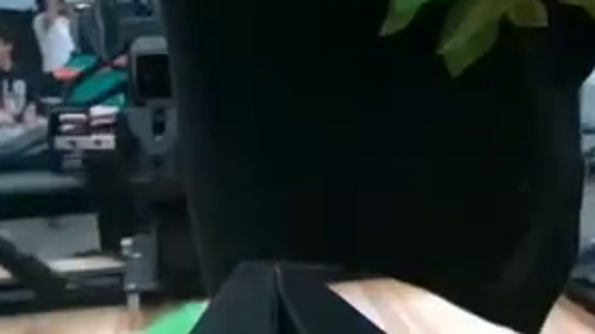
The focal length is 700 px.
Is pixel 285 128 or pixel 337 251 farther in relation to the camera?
pixel 337 251

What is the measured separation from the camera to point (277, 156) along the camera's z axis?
0.25 m

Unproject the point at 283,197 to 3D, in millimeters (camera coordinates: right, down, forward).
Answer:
(-6, 11, 256)

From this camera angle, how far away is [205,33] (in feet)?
0.71

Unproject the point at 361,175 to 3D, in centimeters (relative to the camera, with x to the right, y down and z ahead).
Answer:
(2.4, 0.3, 27.3)

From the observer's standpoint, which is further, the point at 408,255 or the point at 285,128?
the point at 408,255

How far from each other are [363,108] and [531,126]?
2.86 inches

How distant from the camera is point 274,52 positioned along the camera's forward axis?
227 mm

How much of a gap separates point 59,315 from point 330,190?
536 millimetres

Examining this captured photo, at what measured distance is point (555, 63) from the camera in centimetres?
27.3

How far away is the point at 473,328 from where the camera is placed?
643 mm

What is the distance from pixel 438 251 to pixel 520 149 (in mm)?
55

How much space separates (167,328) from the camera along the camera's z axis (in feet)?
1.41

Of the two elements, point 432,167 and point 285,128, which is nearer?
point 285,128

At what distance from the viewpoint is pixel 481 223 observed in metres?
0.30

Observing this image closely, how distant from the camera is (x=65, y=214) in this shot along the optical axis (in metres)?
1.13

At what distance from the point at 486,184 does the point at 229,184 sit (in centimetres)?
11.3

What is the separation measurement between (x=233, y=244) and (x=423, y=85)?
0.09 m

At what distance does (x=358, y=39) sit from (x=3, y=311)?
2.056ft

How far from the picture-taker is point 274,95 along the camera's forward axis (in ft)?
0.77

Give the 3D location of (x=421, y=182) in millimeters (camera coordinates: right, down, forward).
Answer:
(49, 6, 286)
